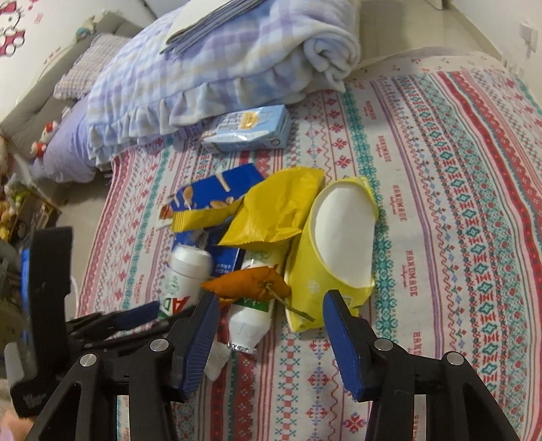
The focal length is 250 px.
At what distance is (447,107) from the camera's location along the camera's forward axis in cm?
23.4

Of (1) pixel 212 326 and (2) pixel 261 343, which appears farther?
(2) pixel 261 343

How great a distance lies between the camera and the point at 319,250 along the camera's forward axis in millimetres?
152

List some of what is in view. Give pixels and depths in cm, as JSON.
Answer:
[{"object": "peel", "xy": [250, 283], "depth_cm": 18.1}, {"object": "folded lilac blanket", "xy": [216, 64], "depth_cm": 27.1}, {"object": "light-blue carton", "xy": [247, 130], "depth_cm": 29.3}, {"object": "crushed yellow paper cup", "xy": [335, 244], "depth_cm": 15.7}]

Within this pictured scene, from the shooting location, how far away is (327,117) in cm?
29.6

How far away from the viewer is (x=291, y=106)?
323 millimetres

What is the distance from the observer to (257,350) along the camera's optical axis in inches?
8.03

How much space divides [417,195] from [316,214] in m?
0.120

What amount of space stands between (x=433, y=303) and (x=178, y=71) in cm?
40.9

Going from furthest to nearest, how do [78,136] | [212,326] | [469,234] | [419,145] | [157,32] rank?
1. [78,136]
2. [157,32]
3. [419,145]
4. [469,234]
5. [212,326]

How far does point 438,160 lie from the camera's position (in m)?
0.214

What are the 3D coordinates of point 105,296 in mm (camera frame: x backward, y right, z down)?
(-308, -249, 100)

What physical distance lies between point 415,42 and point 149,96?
0.451m

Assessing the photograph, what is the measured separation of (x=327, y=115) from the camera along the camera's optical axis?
29.8cm

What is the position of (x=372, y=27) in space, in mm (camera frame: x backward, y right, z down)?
(-342, 189, -385)

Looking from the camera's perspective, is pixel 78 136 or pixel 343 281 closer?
pixel 343 281

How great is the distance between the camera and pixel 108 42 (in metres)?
1.172

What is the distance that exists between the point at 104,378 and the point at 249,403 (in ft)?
0.573
